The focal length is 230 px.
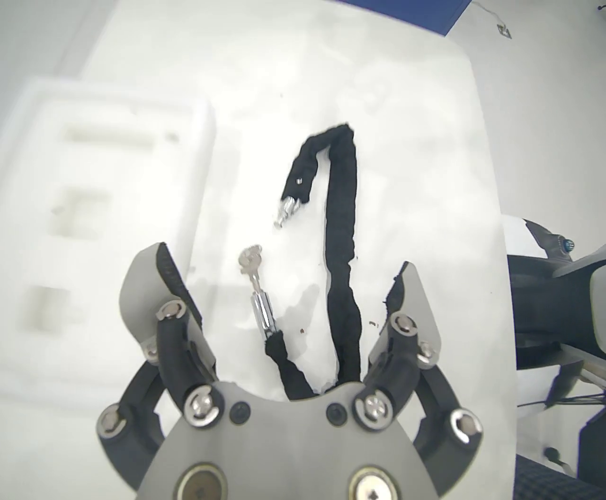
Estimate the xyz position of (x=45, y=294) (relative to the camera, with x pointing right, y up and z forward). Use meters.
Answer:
(-0.207, -0.034, 0.178)

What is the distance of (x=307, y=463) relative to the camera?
49mm

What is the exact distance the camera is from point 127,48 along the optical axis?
27.7 cm

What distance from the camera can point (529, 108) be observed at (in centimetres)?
136.3

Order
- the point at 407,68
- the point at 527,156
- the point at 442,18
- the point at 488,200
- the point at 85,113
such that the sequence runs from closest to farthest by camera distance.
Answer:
the point at 85,113 → the point at 488,200 → the point at 407,68 → the point at 442,18 → the point at 527,156

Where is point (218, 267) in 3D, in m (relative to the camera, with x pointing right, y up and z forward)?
(-0.076, -0.015, 0.238)

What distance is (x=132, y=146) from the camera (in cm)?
21.9

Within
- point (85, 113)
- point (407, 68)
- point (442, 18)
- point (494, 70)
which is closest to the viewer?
point (85, 113)

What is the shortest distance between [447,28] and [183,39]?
3.470 feet

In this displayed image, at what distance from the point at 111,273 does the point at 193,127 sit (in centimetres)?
16.2

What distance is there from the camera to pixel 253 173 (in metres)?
0.267

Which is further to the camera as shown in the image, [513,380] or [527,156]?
[527,156]

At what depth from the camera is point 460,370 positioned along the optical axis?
258 mm

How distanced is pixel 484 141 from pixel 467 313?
0.922 feet

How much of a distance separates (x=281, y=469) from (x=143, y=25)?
48.7cm

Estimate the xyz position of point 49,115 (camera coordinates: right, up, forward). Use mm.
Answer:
(-249, 143, 209)

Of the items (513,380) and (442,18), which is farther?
(442,18)

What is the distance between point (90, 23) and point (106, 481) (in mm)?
558

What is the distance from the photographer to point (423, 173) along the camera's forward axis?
31.0cm

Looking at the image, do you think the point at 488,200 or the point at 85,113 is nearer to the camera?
the point at 85,113

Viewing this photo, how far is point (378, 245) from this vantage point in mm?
274

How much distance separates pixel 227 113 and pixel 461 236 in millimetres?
347

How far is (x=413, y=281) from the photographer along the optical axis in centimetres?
10.2
